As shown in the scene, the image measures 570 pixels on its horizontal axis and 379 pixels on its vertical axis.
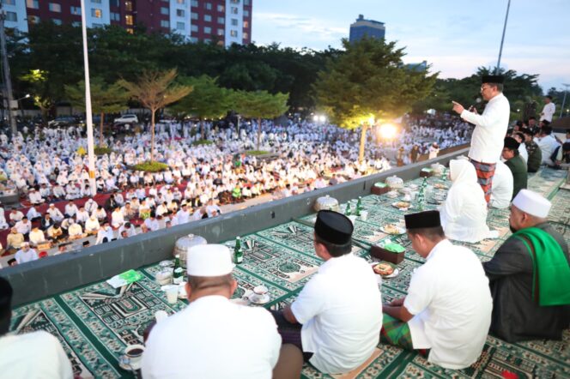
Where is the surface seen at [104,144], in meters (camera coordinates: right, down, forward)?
(-10.22, -2.55, 21.06)

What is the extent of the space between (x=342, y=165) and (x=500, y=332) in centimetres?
1731

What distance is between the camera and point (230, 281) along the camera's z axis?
192 cm

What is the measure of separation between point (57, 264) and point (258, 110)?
19.9 metres

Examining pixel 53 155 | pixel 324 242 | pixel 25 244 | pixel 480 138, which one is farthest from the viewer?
pixel 53 155

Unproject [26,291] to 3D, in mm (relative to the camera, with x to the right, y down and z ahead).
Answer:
(-2285, 898, 3289)

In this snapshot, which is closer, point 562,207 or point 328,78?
point 562,207

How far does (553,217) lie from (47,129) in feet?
83.3

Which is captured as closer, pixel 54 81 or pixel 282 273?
pixel 282 273

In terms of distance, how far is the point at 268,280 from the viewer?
154 inches

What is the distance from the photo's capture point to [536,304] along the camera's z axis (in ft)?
9.16

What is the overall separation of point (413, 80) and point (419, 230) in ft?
58.2

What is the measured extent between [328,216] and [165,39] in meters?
31.7

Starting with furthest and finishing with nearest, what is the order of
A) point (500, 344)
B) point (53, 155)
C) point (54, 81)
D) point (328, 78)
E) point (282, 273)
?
point (54, 81) → point (328, 78) → point (53, 155) → point (282, 273) → point (500, 344)

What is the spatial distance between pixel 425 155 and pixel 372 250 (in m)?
15.0

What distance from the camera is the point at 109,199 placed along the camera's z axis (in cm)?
1103

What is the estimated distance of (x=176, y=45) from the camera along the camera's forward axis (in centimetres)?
3069

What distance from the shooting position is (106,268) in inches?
151

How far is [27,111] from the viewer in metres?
33.3

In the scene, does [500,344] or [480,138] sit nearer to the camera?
[500,344]

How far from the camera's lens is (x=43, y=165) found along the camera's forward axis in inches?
557

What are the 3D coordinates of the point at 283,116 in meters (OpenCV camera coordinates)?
(-0.14, -8.21, 41.69)

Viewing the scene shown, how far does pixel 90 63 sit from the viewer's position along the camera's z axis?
23734 mm
